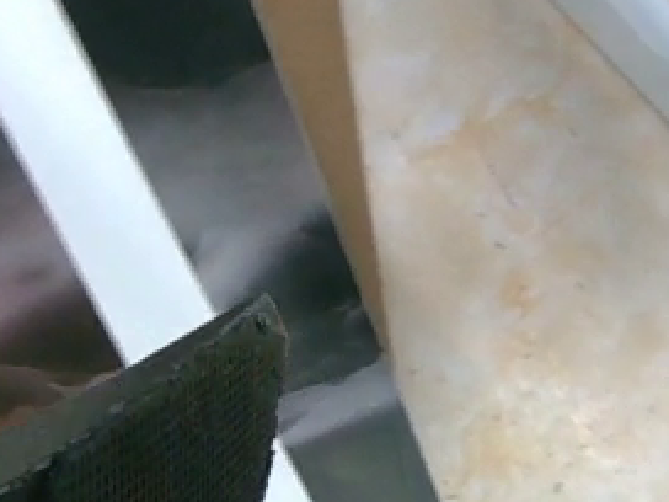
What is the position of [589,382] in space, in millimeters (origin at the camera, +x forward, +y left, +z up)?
(338, -82, -43)

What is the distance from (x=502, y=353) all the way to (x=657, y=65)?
10.5 centimetres

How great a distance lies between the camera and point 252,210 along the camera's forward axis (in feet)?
1.024

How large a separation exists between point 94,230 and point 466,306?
0.107 m

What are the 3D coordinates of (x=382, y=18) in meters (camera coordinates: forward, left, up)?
(0.329, -0.015, 0.071)

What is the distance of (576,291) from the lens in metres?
0.339

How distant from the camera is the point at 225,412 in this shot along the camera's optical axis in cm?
13.1

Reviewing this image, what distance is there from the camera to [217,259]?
0.309 metres

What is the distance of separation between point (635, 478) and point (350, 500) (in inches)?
3.76

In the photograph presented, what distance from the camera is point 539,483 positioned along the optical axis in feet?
1.087

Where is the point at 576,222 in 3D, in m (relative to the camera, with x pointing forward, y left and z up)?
(0.341, -0.079, 0.009)

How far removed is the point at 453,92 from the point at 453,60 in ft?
0.034

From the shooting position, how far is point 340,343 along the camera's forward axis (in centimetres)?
31.4

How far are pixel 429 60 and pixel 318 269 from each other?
7.4cm

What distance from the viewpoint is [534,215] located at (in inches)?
13.28

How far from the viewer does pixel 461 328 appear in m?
0.328

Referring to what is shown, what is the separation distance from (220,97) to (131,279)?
2.17 inches

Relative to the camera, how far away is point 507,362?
13.05 inches
